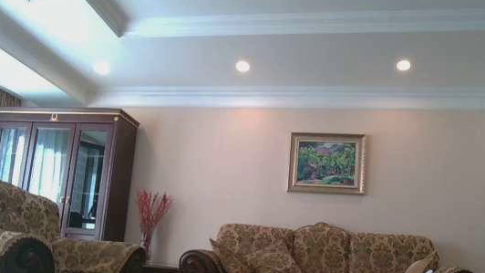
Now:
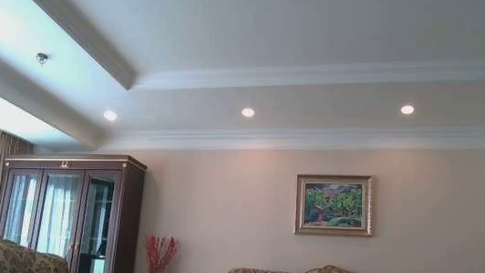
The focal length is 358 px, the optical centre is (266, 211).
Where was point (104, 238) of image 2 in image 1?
[96, 193]
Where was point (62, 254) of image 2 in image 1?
hidden
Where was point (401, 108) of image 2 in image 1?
[397, 63]
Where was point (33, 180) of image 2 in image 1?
[22, 133]
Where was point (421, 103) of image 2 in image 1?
[419, 58]
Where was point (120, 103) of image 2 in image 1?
[111, 53]
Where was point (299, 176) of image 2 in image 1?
[293, 134]
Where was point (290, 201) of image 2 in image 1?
[283, 159]
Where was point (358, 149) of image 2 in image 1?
[353, 108]
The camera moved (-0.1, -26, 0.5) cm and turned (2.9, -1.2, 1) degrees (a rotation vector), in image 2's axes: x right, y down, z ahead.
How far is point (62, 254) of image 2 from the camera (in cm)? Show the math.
Match in image 1: hidden, so can't triangulate
Depth ≈ 373.2 cm
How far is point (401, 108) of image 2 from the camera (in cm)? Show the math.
Match in image 1: (397, 63)
Lens distortion: small
Corrected for the turn = (397, 63) rotated by (-2.9, 1.2, -1) degrees = (400, 80)
Disparity in y = 80 - 108 = -28 px
Pixels from centre = 80 - 211 = -131 px
Depth = (focal length · move down - pixels from centre · move ahead) / disparity = (358 · (-26) - (-131) · 0.5) / (-28) = (-9308 - (-65.5)) / (-28) = -9242.5 / (-28) = 330.1 cm
